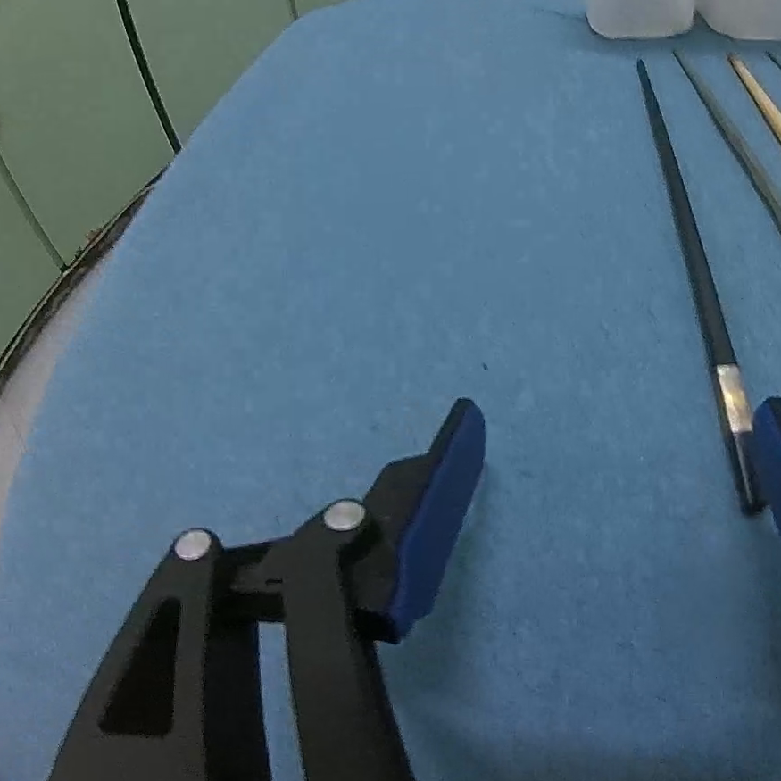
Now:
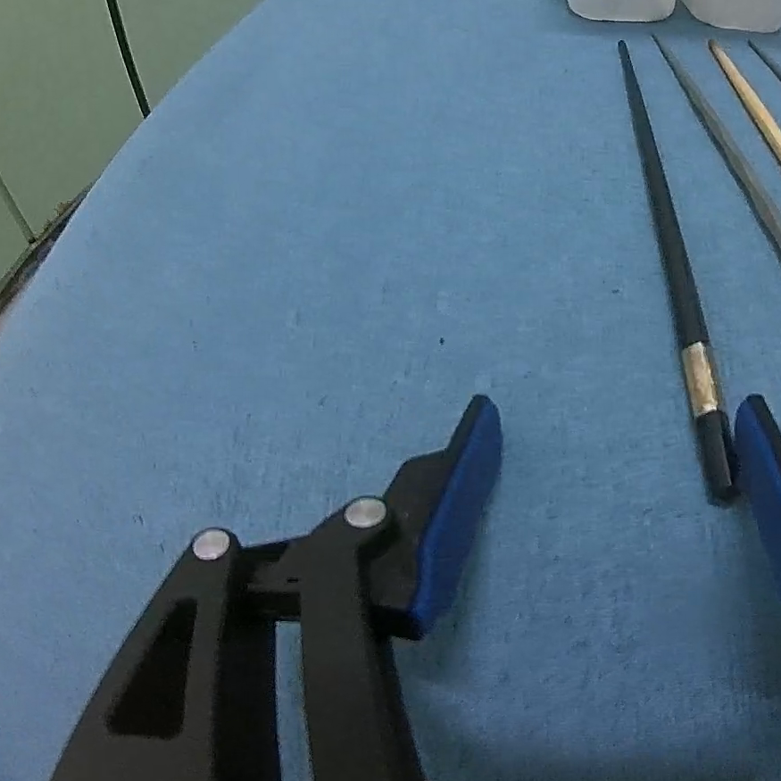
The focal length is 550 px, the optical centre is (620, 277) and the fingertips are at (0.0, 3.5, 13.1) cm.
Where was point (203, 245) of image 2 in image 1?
[243, 274]
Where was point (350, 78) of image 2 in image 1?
[381, 107]
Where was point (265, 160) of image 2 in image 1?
[301, 189]
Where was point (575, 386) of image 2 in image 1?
[612, 404]
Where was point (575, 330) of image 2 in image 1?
[610, 350]
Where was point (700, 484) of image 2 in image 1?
[732, 494]
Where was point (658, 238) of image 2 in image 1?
[684, 257]
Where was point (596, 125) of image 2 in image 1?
[619, 145]
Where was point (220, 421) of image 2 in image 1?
[271, 445]
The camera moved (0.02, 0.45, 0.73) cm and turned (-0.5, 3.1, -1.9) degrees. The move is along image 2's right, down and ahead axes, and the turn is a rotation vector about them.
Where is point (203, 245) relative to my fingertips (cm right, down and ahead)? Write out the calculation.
In image 1: (243, 274)
Lens distortion: too large to triangulate
Estimated depth ~ 15.6 cm
Right of the camera ~ -15.0 cm
Down from the camera ~ -1.1 cm
Offset = (right, down, depth) - fingertips = (-15.0, -1.1, 15.6) - (0.0, 3.5, 13.1) = (-15.0, -4.6, 2.5) cm
Between the fingers? no
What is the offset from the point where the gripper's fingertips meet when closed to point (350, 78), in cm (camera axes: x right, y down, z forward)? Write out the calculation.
In image 1: (381, 107)
Lens distortion: too large to triangulate
Estimated depth ~ 23.7 cm
Right of the camera ~ -13.4 cm
Down from the camera ~ -9.9 cm
Offset = (right, down, depth) - fingertips = (-13.4, -9.9, 23.7) - (0.0, 3.5, 13.1) = (-13.4, -13.4, 10.6) cm
Between the fingers? no
